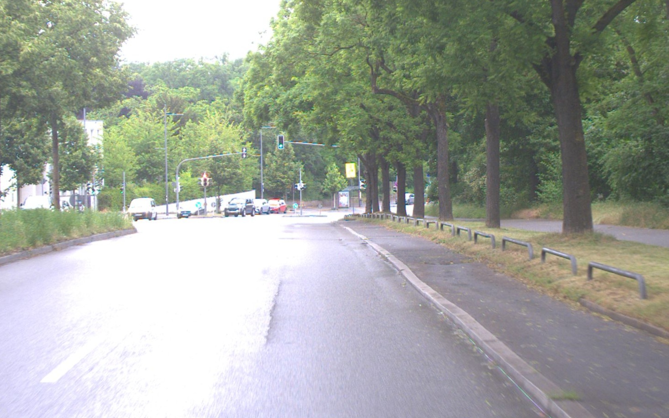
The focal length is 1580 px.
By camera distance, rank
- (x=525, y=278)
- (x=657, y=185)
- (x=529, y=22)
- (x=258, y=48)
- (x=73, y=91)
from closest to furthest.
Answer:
(x=525, y=278)
(x=529, y=22)
(x=73, y=91)
(x=657, y=185)
(x=258, y=48)

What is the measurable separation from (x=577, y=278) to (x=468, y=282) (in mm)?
2384

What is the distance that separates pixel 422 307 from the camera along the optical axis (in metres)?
17.3

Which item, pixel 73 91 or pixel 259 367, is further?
pixel 73 91

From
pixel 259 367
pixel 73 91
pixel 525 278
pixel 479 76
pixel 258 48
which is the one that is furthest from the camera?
pixel 258 48

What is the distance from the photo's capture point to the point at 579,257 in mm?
21208

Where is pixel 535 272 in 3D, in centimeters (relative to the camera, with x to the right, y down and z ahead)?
(268, 85, 2121)

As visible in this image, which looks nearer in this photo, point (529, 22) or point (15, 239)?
point (529, 22)

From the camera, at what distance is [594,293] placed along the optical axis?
1697 cm

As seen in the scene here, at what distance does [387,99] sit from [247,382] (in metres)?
49.0

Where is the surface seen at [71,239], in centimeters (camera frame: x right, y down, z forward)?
(-536, 63, 3211)

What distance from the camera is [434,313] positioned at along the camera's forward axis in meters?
16.3

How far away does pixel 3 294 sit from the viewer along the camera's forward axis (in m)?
19.1

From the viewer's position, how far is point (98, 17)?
3343cm

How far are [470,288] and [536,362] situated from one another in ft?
27.8

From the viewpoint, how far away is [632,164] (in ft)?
160

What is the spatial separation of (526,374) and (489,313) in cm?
449

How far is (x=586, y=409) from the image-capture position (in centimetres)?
925

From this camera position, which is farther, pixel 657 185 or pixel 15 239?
pixel 657 185

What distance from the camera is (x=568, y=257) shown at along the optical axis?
71.0 ft

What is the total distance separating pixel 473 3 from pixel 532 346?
13.7 meters

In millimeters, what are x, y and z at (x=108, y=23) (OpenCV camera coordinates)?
(-4875, -3974, 34032)

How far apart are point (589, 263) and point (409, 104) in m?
40.7
